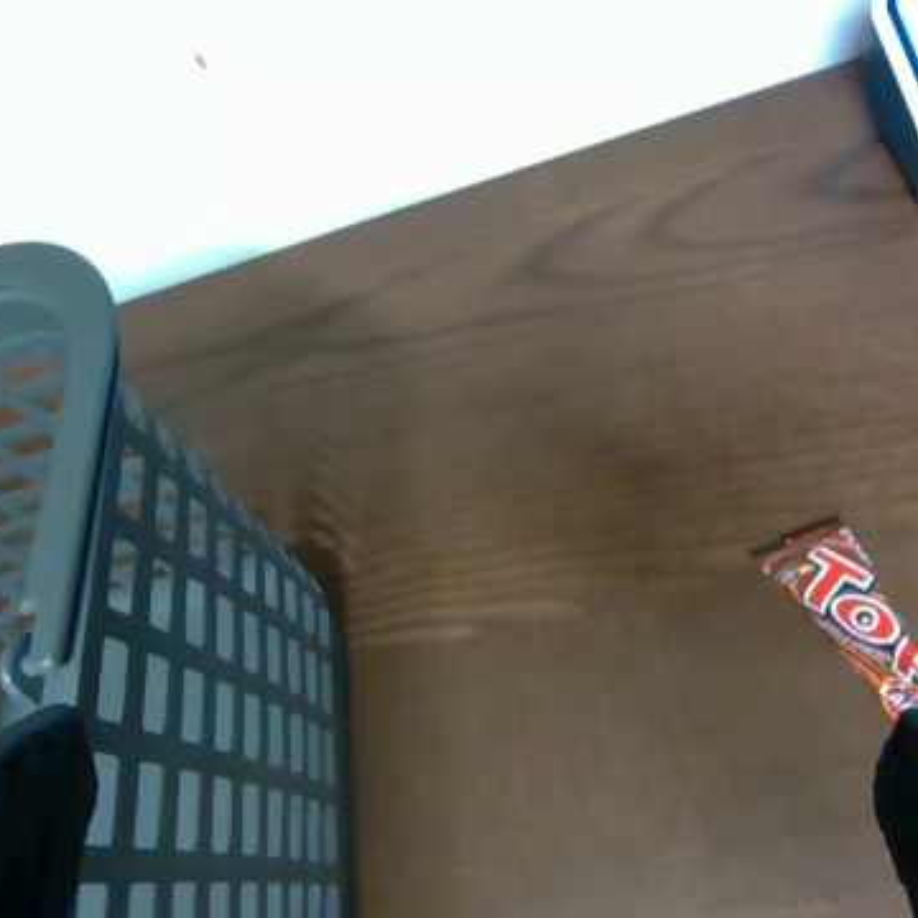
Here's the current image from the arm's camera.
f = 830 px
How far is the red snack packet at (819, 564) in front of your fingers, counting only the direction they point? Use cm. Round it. 28 centimetres
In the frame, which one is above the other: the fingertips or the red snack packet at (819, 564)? the red snack packet at (819, 564)
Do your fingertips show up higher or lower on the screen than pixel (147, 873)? higher
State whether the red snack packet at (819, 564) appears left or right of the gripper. right
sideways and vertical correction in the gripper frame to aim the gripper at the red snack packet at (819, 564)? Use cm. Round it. right 17 centimetres and down 16 centimetres
